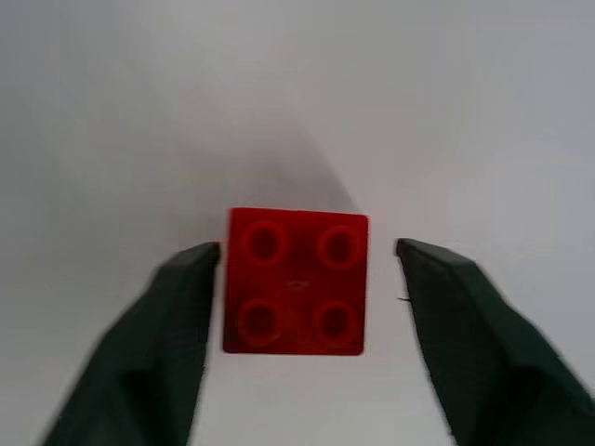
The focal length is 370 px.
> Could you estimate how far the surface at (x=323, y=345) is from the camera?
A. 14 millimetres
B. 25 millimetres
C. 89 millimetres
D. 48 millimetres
C
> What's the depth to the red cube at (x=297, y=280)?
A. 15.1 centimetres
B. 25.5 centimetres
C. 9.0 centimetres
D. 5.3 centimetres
C
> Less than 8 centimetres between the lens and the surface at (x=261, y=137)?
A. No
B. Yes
A
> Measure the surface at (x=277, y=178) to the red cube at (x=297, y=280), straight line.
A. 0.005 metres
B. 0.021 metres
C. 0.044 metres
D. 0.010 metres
C
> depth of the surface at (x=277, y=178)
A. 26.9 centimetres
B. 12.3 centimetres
B
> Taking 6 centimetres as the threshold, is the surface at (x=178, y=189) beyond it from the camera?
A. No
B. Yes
B
